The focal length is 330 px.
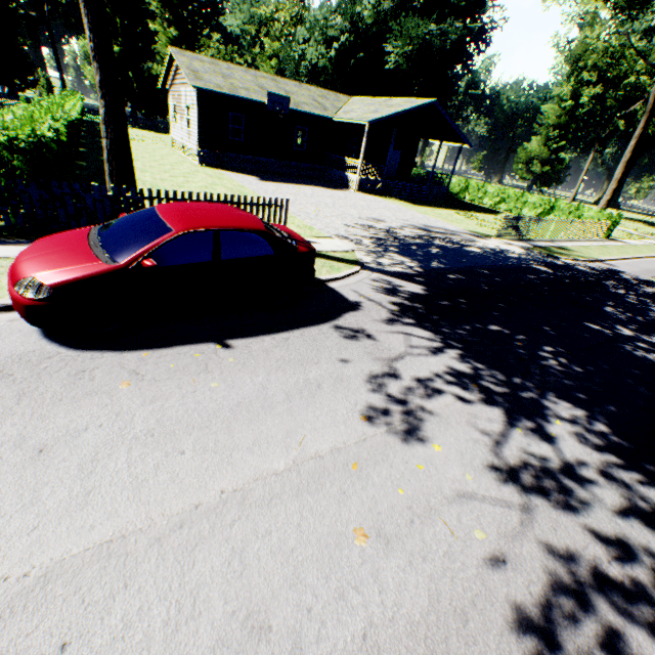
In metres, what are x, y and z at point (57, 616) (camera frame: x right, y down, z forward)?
(-1.87, 2.00, 2.27)

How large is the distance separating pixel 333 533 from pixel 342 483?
1.76ft

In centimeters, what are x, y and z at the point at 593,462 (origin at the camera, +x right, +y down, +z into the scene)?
(358, 181, 441)

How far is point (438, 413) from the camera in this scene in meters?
4.73

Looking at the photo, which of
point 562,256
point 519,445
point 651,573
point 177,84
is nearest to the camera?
point 651,573

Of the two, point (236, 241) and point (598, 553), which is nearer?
point (598, 553)

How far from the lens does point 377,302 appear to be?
25.4ft

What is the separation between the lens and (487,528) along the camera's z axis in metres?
3.35

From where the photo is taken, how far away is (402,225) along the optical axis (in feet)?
53.9

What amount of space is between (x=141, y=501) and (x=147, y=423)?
0.97m

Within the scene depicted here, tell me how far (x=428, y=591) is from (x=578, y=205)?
103ft

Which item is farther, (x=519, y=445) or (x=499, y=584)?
(x=519, y=445)

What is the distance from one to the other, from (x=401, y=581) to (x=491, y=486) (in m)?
1.65

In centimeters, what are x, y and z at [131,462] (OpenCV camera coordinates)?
(-199, 137, 333)

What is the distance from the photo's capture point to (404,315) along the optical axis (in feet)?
24.2

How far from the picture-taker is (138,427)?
12.1 feet

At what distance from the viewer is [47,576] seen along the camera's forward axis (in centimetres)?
245

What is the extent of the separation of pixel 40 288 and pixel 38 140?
4939mm

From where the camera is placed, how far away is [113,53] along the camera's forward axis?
319 inches

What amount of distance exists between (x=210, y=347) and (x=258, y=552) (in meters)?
3.14

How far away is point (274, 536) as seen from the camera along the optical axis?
2945 millimetres

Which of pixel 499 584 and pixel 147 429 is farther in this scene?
pixel 147 429

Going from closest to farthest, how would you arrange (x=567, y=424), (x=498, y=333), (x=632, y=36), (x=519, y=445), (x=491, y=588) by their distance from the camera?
1. (x=491, y=588)
2. (x=519, y=445)
3. (x=567, y=424)
4. (x=498, y=333)
5. (x=632, y=36)
